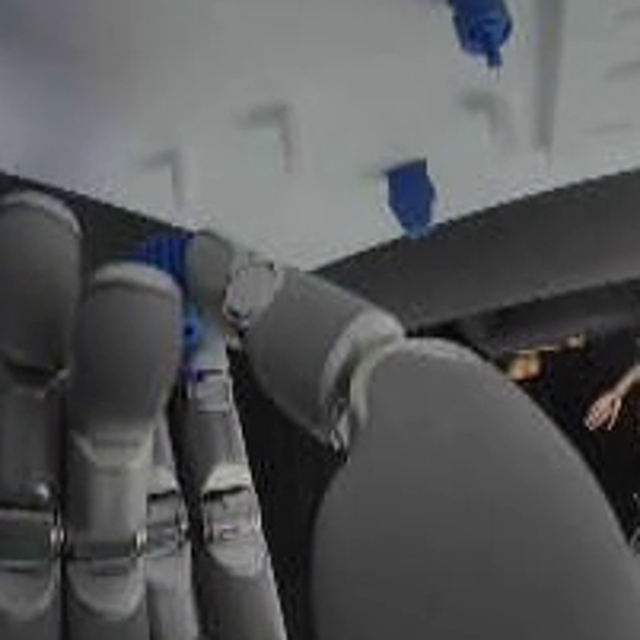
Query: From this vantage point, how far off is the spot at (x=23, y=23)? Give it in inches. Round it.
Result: Approximately 3 inches.
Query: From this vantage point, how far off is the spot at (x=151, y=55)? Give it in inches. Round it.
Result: Approximately 4 inches.
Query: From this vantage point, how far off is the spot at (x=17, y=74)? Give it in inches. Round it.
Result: Approximately 3 inches.
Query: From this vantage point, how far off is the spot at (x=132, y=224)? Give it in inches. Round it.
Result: Approximately 7 inches.
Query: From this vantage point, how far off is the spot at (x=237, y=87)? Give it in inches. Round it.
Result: Approximately 5 inches.
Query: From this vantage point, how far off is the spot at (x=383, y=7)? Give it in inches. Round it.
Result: Approximately 4 inches.
